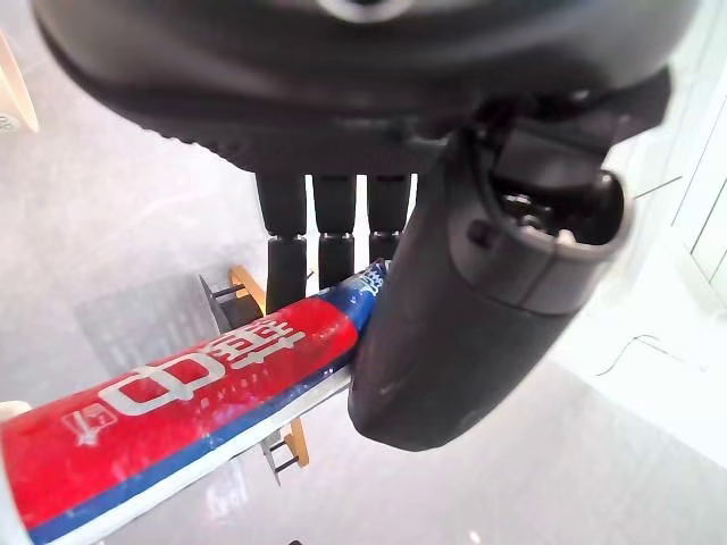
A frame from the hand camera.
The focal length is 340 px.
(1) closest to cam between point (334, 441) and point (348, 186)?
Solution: point (348, 186)
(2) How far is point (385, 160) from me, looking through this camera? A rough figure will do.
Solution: about 66 mm
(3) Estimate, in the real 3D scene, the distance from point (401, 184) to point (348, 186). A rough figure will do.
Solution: about 21 mm
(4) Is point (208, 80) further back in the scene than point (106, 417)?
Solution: no
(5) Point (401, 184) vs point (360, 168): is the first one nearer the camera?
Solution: no
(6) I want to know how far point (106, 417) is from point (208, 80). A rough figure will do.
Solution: about 67 mm
